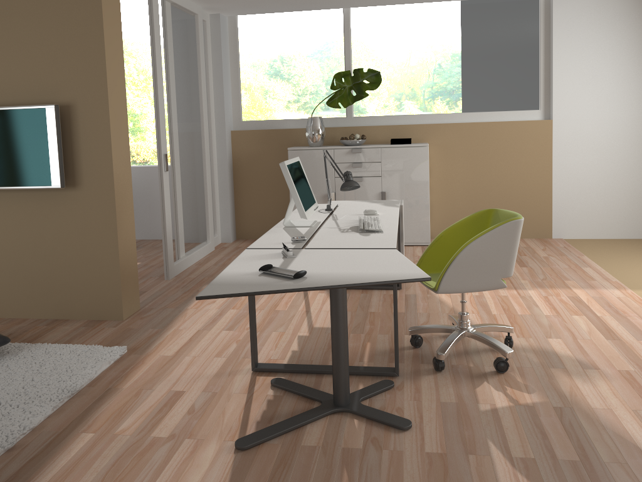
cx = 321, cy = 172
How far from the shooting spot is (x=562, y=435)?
91.9 inches

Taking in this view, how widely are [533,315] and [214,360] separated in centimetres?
214

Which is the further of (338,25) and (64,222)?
(338,25)

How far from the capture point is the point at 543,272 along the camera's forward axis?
15.6 ft

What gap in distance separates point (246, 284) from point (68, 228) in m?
2.22

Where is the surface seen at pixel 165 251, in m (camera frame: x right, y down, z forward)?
(-1.39, 0.70, 4.93)

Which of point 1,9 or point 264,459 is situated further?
point 1,9

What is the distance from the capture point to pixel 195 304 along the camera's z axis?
13.9ft

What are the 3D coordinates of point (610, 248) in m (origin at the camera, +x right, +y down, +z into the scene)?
(2.91, 0.76, 5.55)

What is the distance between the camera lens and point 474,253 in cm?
294

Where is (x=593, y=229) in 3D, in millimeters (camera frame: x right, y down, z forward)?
(2967, 617, 6009)

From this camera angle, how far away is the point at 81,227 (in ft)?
12.8

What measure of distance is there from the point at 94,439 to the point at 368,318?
192cm

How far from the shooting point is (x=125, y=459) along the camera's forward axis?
2269 millimetres

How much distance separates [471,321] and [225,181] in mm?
3556

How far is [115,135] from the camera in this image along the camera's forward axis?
387 cm

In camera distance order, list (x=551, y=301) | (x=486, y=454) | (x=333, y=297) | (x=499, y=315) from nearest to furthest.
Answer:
(x=486, y=454), (x=333, y=297), (x=499, y=315), (x=551, y=301)

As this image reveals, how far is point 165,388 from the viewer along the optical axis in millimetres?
2876

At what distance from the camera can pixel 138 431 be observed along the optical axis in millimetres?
2478

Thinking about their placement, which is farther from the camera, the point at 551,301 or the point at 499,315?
the point at 551,301

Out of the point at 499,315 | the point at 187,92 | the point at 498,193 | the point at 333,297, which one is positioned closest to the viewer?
the point at 333,297

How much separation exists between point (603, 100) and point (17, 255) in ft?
18.7

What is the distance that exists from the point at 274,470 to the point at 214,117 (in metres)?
4.65
